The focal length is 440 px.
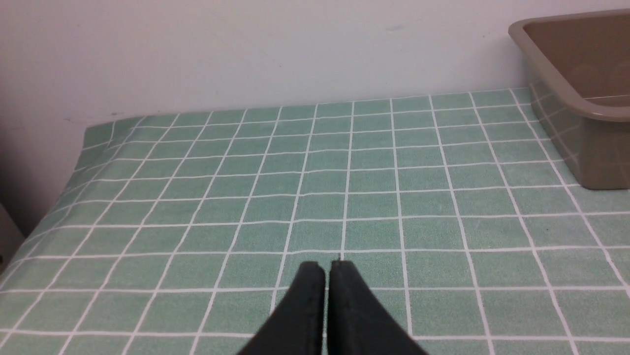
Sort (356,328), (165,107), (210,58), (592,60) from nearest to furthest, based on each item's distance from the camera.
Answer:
1. (356,328)
2. (592,60)
3. (210,58)
4. (165,107)

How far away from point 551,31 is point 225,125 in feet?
1.250

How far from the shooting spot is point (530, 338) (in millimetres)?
277

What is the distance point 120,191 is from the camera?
1.506 ft

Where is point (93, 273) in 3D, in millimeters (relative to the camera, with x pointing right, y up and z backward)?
(-183, -74, -366)

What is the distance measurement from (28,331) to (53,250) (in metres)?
0.088

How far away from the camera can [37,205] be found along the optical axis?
0.717 m

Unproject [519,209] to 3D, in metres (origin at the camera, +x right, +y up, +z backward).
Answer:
(0.170, -0.022, -0.373)

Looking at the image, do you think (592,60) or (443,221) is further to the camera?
(592,60)

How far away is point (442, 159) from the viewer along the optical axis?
0.444 meters

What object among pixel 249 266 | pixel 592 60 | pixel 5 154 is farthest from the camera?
pixel 5 154

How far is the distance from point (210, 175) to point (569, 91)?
333 millimetres

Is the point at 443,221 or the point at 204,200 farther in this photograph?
the point at 204,200

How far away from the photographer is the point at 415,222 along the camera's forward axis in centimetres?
37.3

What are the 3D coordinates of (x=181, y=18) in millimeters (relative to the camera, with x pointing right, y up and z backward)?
(-160, 194, -528)

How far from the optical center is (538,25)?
470mm

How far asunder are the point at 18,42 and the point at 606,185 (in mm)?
666

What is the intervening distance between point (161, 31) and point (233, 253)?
0.317 metres

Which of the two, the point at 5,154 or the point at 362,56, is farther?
the point at 5,154

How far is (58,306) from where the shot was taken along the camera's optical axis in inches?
13.42

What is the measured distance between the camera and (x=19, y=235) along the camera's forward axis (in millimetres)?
729

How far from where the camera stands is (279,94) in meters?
0.576

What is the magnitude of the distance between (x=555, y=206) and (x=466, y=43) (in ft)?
0.782
